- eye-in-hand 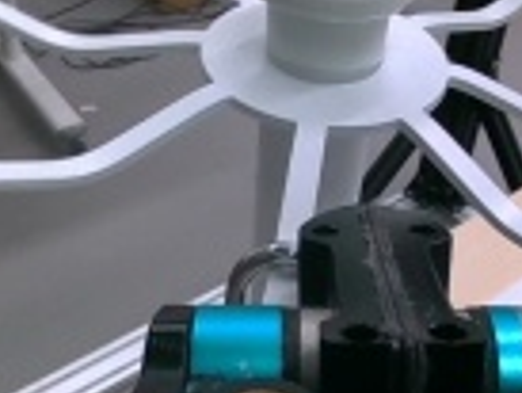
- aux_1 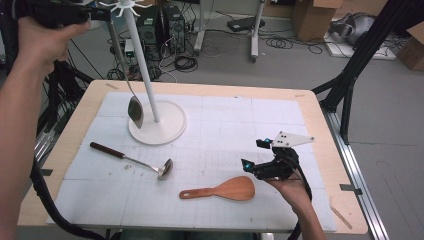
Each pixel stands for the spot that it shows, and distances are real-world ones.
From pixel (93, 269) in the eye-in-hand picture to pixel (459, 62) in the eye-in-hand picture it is 0.8 m.
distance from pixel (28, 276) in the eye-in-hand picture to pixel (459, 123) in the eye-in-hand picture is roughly 0.9 m
